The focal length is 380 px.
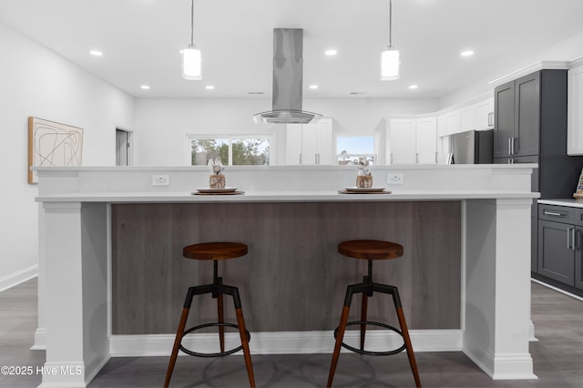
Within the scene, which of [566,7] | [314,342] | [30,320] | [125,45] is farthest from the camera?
[125,45]

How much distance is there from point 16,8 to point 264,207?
10.9 ft

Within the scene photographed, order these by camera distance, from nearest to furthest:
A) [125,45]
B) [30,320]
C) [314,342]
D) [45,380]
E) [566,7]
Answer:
[45,380] → [314,342] → [30,320] → [566,7] → [125,45]

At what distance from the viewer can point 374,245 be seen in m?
2.06

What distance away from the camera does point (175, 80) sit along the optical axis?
246 inches

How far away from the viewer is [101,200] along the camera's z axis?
1.85m

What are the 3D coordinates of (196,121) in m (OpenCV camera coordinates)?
(-1.92, -1.46, 7.60)

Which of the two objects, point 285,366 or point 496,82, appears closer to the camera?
point 285,366

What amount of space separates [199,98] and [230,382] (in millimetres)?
6458

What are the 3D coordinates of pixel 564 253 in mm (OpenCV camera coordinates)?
(2611, 571, 3598)

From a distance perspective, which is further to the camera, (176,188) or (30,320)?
(30,320)

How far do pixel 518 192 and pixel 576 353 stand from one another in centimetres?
116

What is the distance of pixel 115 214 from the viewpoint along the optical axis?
231 centimetres

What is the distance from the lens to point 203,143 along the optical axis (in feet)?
25.3

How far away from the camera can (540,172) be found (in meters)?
3.99

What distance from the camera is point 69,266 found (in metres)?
1.96

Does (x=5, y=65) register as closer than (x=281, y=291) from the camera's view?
No

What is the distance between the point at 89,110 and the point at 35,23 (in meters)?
1.93

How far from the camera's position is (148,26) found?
4.05m

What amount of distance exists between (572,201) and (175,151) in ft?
21.3

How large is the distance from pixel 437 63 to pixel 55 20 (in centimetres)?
474

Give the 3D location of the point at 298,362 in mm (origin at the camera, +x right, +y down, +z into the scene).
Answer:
(40, 996, 2227)

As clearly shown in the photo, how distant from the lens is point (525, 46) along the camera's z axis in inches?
185
